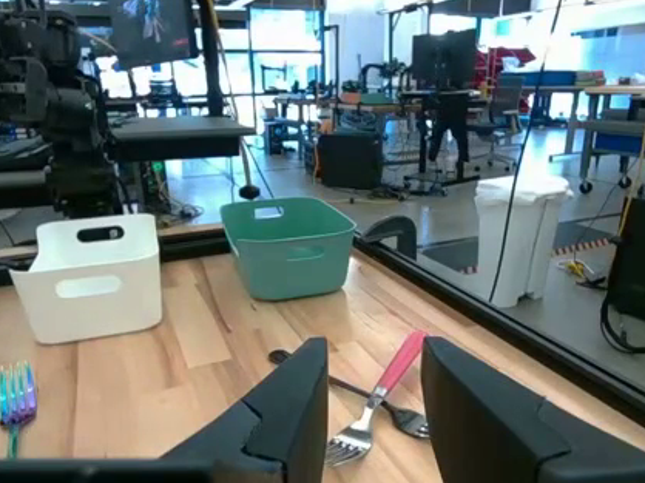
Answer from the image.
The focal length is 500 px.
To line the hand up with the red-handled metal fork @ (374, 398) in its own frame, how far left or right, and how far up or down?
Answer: right: 0.8 inches, down: 7.0 inches
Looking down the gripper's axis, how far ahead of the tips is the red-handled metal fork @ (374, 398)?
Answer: 9.3 inches
